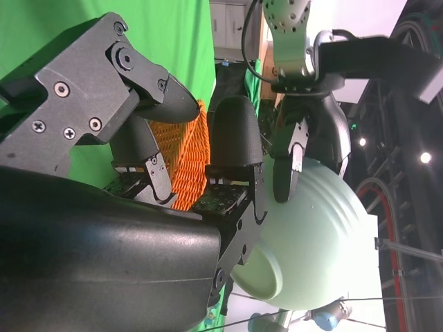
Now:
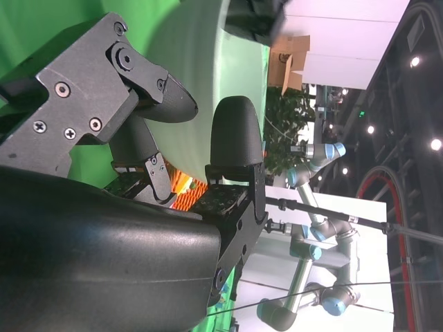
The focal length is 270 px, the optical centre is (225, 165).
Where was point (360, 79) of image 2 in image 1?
[351, 94]
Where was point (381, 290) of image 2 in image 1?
[372, 304]
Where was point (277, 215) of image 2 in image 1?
hidden
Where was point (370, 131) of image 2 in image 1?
[362, 143]
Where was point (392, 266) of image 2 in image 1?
[383, 279]
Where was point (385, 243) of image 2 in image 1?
[376, 256]
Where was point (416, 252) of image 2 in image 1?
[408, 265]
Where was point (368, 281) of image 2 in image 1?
[360, 296]
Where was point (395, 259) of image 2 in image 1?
[387, 272]
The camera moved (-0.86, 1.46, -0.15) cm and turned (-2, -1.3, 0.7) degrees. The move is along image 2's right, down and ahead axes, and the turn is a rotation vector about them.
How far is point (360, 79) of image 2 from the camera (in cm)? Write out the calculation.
Same point in image 1: (351, 94)
Lens distortion: small
With the camera's turn undone = (351, 94) rotated by (2, 1.3, -0.7) degrees = (359, 81)
Shift in y = 81 - 79 = 2 px, too small to triangulate
Depth by eye ≈ 269.2 cm
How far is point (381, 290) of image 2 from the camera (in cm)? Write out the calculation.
Same point in image 1: (372, 304)
Lens distortion: small
With the camera's turn undone = (372, 304) rotated by (2, 1.3, -0.7) degrees = (379, 292)
Shift in x = 379 - 381 = -2 px, too small to triangulate
Depth by eye ≈ 170.6 cm
